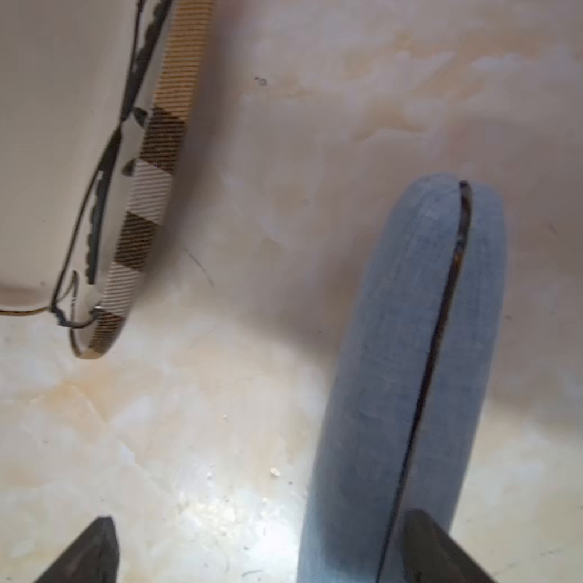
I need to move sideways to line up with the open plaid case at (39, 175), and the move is 9.9 centimeters to the left.
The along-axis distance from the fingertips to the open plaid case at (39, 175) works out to 11.9 centimeters.
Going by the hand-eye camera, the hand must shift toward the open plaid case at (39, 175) up.
